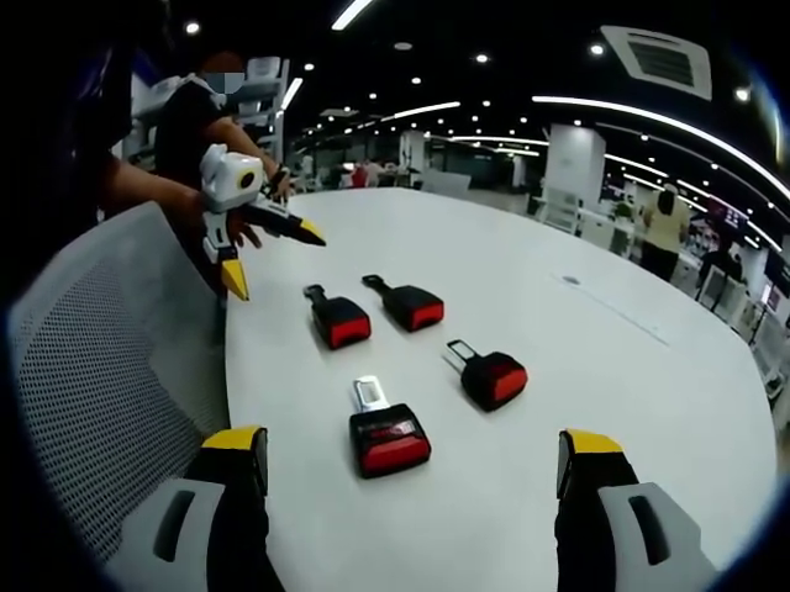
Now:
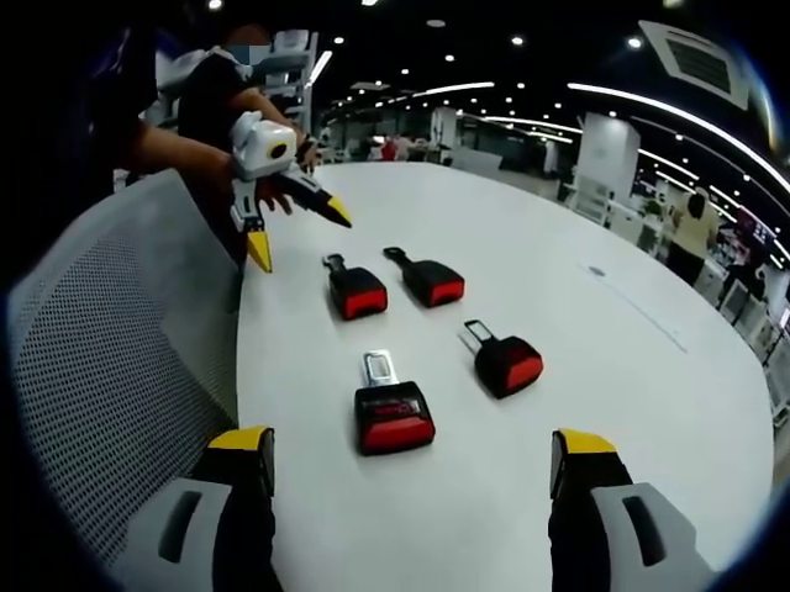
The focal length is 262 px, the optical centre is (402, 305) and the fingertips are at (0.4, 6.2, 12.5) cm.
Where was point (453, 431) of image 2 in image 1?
[447, 447]
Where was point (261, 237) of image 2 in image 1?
[235, 265]
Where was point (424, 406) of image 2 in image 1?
[417, 425]
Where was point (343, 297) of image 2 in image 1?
[328, 328]
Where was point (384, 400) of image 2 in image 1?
[378, 423]
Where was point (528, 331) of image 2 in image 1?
[508, 345]
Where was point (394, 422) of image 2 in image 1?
[390, 444]
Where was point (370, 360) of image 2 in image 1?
[360, 387]
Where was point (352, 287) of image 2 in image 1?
[335, 317]
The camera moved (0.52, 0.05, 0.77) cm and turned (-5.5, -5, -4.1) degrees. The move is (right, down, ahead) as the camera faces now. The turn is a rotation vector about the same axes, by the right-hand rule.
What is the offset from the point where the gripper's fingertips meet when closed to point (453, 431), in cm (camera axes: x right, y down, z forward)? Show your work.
Match in image 1: (447, 447)
Lens distortion: too large to triangulate
Depth ~ 17.9 cm
Right of the camera ~ 3.8 cm
Down from the camera ~ 9.5 cm
From the fingertips = (right, down, depth) - fingertips = (3.8, 9.5, 17.9) - (0.4, 6.2, 12.5) = (3.4, 3.3, 5.4) cm
Is that point where the fingertips would close? no
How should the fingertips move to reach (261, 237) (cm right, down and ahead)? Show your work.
Match in image 1: (235, 265)
Lens distortion: too large to triangulate
Depth ~ 26.5 cm
Right of the camera ~ -16.4 cm
Down from the camera ~ -7.9 cm
From the fingertips = (right, down, depth) - fingertips = (-16.4, -7.9, 26.5) - (0.4, 6.2, 12.5) = (-16.8, -14.1, 14.0) cm
Is that point where the fingertips would close? no
